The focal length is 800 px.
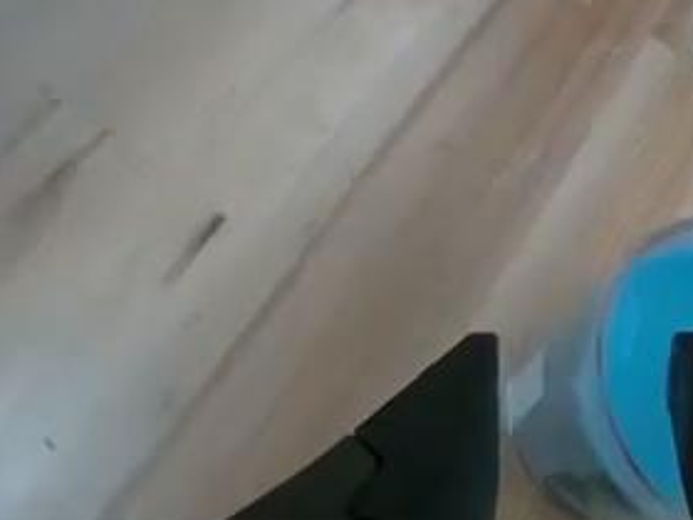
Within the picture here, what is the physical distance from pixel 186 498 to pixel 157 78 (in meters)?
0.078

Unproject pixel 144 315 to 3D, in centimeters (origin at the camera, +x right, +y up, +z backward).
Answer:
(-3.4, -1.0, -14.9)

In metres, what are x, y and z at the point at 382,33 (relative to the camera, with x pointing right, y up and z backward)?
(0.008, 0.049, -0.174)

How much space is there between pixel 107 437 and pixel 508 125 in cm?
9.8

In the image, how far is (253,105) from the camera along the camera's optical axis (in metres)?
0.165

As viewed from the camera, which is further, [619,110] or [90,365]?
[619,110]

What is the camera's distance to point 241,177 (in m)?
0.159

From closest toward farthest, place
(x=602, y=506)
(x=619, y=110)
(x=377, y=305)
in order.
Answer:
1. (x=602, y=506)
2. (x=377, y=305)
3. (x=619, y=110)

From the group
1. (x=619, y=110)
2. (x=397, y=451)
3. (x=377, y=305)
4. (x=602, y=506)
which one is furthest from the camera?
(x=619, y=110)

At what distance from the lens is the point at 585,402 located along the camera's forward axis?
11.5cm

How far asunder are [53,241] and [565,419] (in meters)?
0.093

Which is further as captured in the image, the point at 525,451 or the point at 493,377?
the point at 525,451

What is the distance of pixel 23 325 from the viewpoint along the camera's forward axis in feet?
0.478

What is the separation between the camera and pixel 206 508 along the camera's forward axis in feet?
0.461

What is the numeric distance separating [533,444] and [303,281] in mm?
52

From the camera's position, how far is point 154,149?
15.9 cm

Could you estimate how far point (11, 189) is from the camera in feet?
0.502

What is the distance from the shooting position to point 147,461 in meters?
0.142

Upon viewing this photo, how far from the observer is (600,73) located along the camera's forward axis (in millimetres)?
180

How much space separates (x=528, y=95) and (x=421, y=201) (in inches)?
1.47

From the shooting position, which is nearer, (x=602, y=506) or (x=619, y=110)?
(x=602, y=506)

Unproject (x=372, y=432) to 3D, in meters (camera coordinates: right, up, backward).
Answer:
(0.003, -0.016, -0.077)
